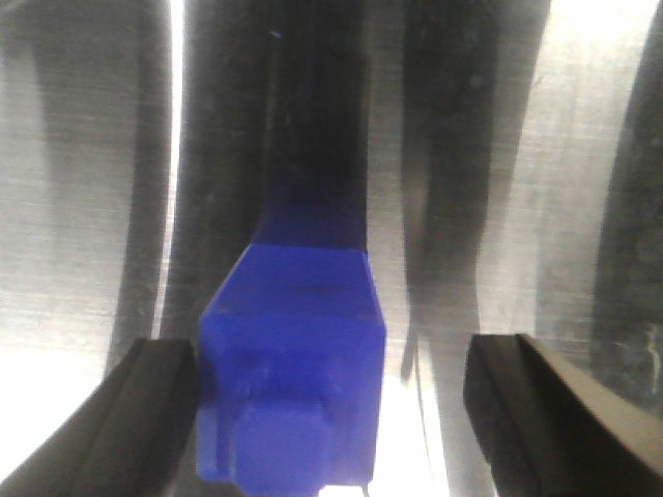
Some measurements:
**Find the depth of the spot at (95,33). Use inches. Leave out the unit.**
6.9

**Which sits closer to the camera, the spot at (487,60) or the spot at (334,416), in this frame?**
spot at (334,416)

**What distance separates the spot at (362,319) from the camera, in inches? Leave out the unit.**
4.7

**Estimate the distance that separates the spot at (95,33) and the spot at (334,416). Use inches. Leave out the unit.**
5.9

